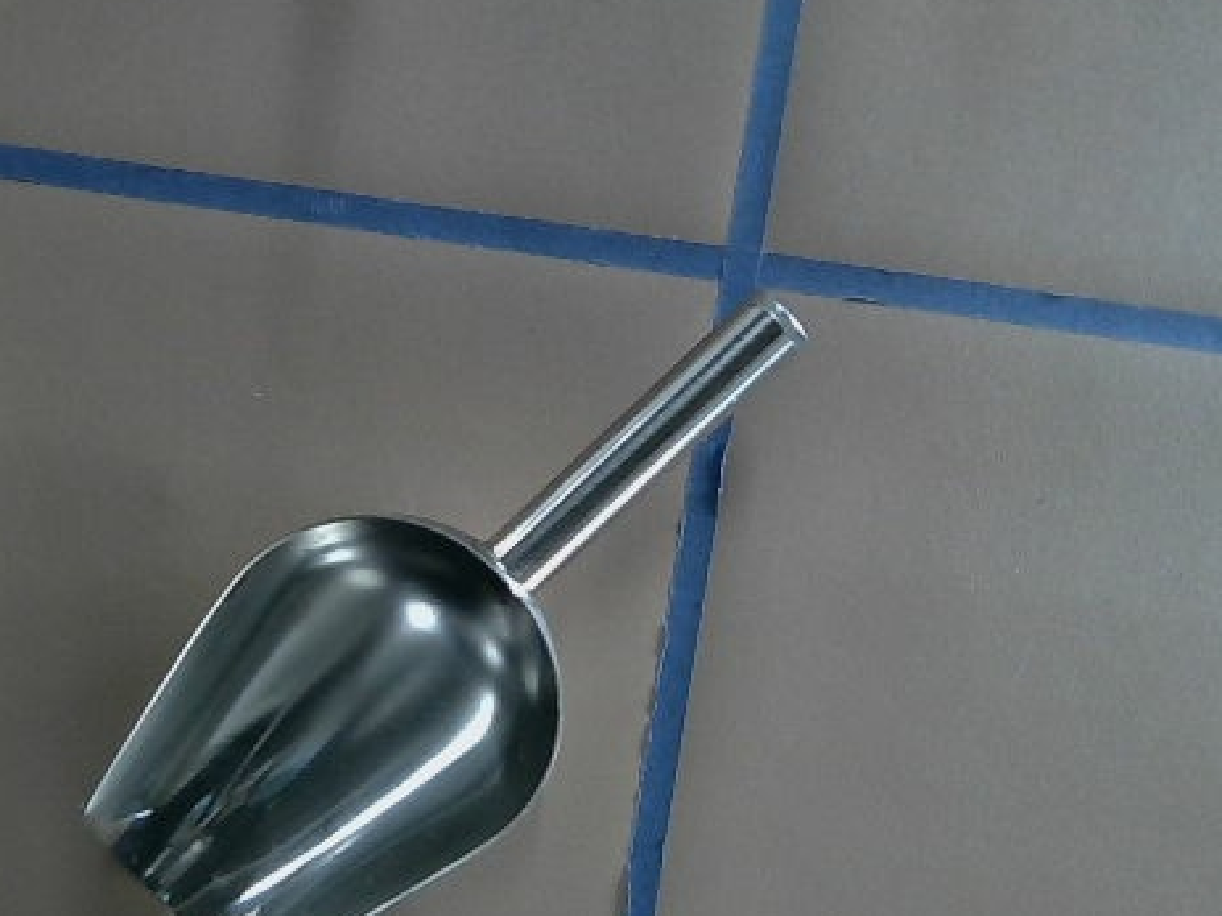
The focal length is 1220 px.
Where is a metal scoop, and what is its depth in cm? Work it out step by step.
Position in the image: (352, 724)
Edges: (169, 903), (768, 304)
Apparent span = √((768 - 169)² + (903 - 304)²) = 847 px
Physical span ≈ 23.4 cm
Depth = focal length × physical span / apparent span = 1220 × 23.4 / 847 = 33.7 cm
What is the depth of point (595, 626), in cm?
36.1
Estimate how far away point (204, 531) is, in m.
0.363
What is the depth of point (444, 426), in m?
0.359
